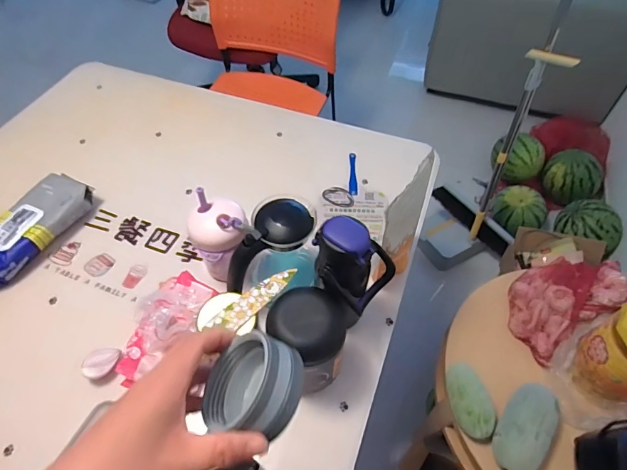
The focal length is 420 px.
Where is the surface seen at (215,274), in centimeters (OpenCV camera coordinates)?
(-17.9, 7.3, 77.7)

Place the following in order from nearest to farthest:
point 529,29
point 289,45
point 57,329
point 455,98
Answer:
1. point 57,329
2. point 289,45
3. point 529,29
4. point 455,98

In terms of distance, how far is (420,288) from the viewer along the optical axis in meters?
1.639

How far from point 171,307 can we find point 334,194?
403 mm

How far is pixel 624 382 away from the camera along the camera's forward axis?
0.797 metres

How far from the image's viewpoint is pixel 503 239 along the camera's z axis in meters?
1.427

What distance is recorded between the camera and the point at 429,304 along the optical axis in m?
1.630

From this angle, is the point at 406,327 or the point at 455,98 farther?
the point at 455,98

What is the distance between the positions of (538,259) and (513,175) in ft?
1.584

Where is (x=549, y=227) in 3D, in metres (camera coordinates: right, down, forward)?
(0.961, -0.032, 1.685)

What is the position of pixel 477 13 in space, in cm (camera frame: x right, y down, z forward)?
(68.8, -93.0, 174.1)

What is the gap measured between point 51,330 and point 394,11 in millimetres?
2588

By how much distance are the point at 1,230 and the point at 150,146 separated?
1.124ft

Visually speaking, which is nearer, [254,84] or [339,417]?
[339,417]

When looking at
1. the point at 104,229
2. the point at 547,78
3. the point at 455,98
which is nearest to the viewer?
the point at 104,229

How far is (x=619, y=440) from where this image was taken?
0.714 metres

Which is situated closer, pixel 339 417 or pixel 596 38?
pixel 339 417

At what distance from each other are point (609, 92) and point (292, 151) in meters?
1.624

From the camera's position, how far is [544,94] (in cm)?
189.6

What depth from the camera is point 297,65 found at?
217.5 centimetres

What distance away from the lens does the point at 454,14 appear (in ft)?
5.897

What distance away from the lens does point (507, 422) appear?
2.664 feet

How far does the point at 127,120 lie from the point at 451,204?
1.101 metres
